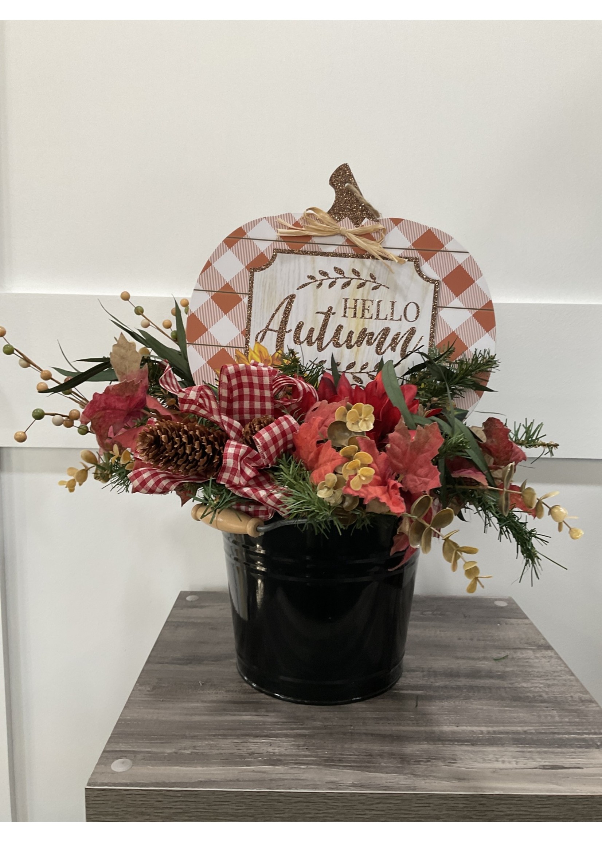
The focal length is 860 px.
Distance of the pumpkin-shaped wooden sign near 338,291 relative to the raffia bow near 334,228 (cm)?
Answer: 6.3 cm
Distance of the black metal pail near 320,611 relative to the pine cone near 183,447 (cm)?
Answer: 20.8 cm
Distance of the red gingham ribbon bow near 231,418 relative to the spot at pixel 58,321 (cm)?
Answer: 45.1 cm
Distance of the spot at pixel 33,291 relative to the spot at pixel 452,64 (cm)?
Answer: 61.2 cm
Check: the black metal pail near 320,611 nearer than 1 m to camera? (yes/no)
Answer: Yes
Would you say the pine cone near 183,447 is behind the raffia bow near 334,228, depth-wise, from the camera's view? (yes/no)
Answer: No
